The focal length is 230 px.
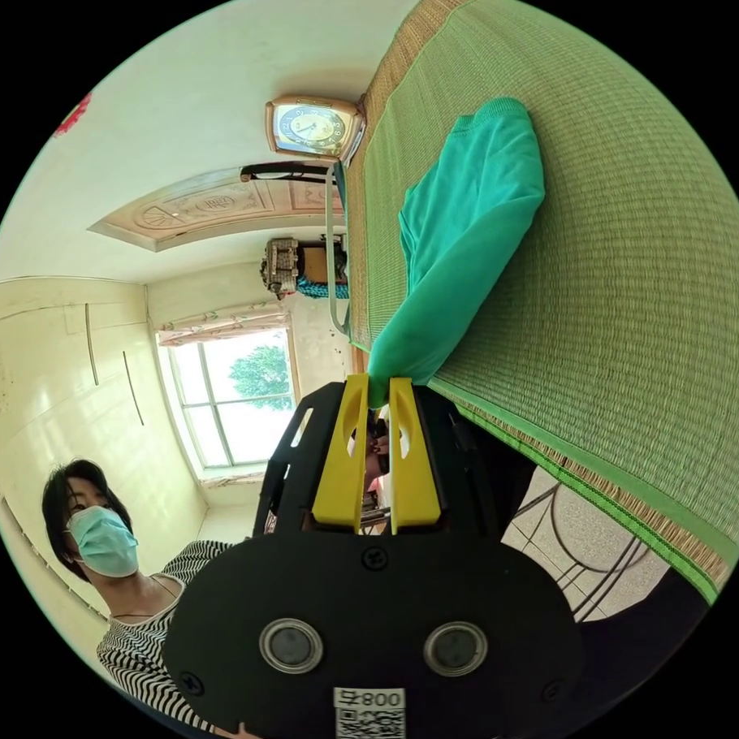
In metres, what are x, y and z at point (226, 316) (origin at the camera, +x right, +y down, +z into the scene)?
(-1.843, -0.704, 2.591)

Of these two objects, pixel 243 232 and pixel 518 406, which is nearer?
pixel 518 406

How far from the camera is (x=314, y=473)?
2.70 inches

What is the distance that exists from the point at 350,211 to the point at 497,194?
2.900 feet

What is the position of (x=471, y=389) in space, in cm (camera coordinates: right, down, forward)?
(13.0, 2.5, 27.3)

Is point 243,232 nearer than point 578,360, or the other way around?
point 578,360

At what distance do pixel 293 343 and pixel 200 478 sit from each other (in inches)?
116.11

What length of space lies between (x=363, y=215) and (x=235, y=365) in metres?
3.01

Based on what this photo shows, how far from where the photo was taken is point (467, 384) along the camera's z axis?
280 mm

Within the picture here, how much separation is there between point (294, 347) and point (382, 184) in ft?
8.98

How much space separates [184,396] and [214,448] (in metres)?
1.02

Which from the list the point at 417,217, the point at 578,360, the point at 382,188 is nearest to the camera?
the point at 578,360

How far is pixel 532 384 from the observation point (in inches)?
7.33

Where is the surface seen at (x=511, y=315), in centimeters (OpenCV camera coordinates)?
(14.4, -5.7, 20.3)

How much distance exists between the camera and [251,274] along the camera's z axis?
101.50 inches

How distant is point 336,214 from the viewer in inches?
68.32

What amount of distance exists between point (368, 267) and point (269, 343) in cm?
267.9

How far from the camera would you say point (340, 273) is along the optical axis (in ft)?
7.29

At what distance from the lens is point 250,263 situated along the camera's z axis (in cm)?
253.4

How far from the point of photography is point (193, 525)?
2577 millimetres

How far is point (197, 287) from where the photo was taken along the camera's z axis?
7.938ft

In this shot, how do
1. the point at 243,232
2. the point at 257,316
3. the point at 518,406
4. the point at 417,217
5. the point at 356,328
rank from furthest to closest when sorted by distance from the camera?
the point at 257,316, the point at 243,232, the point at 356,328, the point at 417,217, the point at 518,406
